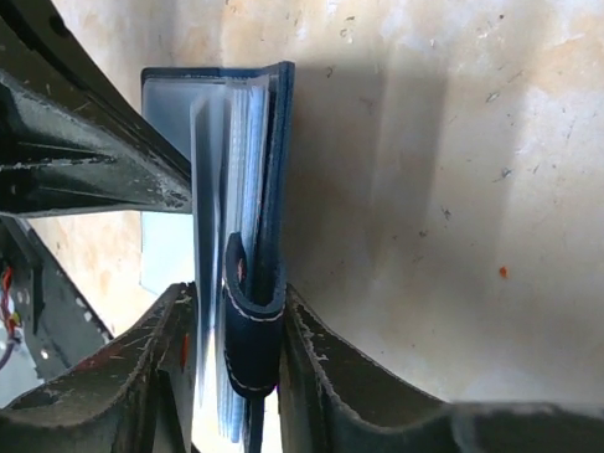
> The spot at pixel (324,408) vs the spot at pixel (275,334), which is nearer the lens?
spot at pixel (324,408)
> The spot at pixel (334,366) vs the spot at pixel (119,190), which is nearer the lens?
spot at pixel (334,366)
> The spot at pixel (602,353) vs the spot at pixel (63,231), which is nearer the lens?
spot at pixel (602,353)
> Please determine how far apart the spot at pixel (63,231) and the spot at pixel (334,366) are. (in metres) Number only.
0.331
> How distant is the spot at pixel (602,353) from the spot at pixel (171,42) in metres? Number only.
0.192
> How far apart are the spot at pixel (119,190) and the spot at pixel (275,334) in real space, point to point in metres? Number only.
0.114
